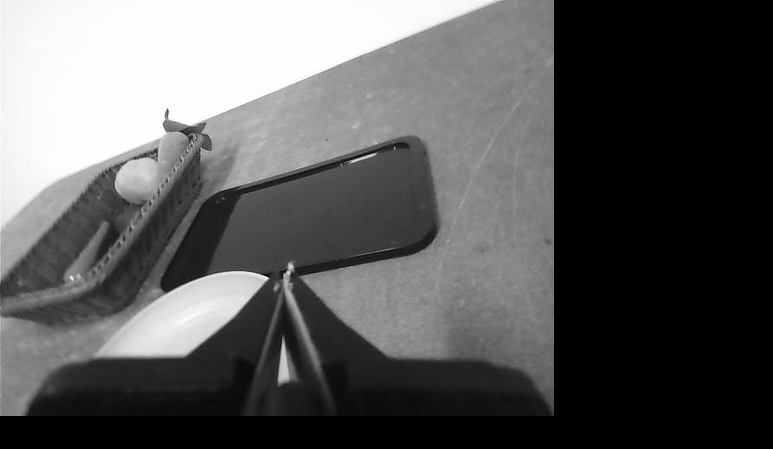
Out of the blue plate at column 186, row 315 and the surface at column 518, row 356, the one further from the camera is the blue plate at column 186, row 315.
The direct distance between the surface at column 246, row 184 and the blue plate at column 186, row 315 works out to 19 cm.
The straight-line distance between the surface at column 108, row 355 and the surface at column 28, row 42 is 71 cm.
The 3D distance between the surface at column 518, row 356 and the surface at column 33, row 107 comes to 95 cm.
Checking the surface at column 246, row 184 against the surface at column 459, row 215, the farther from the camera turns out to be the surface at column 246, row 184.
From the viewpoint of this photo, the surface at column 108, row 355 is 31 cm away.
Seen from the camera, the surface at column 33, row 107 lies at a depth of 83 cm.
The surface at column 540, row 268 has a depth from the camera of 23 cm.
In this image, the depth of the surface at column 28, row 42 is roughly 75 cm.
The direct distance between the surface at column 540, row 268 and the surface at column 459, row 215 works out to 7 cm.
